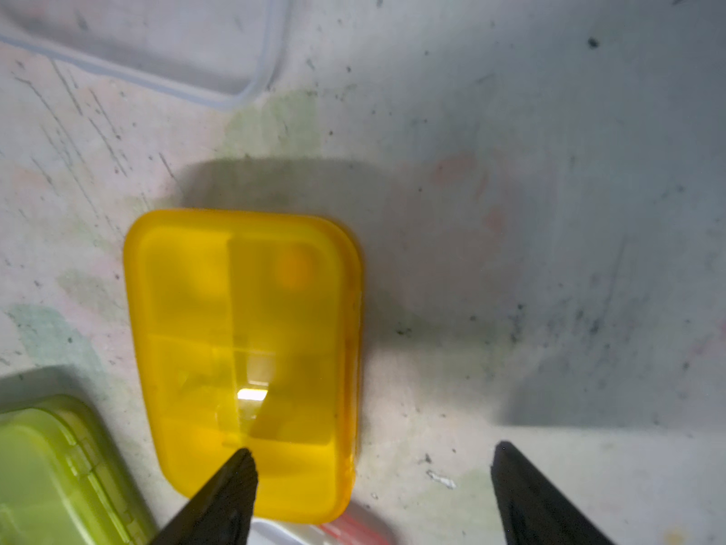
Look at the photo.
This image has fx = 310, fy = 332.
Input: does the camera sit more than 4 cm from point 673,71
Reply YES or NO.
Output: YES.
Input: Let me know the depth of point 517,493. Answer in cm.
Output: Around 8 cm.
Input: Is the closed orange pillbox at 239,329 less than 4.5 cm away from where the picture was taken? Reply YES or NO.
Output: NO.
